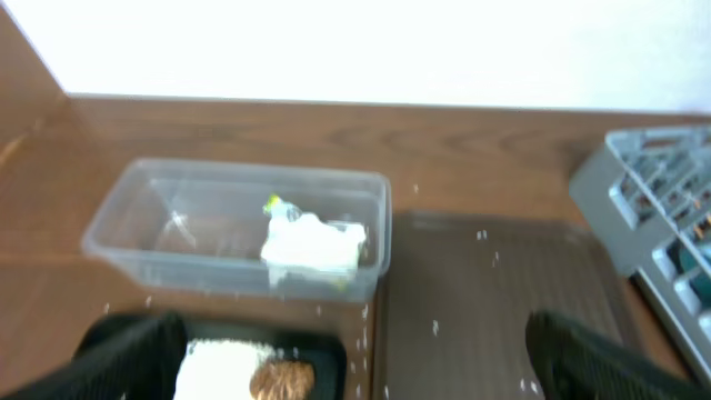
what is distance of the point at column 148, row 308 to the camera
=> 422mm from the camera.
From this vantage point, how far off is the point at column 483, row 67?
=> Close to 614mm.
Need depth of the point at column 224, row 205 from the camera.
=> The point at column 224, row 205 sits about 484mm away.
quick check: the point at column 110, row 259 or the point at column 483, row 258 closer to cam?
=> The point at column 110, row 259, I think.
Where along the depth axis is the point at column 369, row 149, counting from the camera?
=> Maybe 597mm.
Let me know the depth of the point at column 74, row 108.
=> Roughly 650mm from the viewpoint.
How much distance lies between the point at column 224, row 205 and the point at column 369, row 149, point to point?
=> That's roughly 244mm.
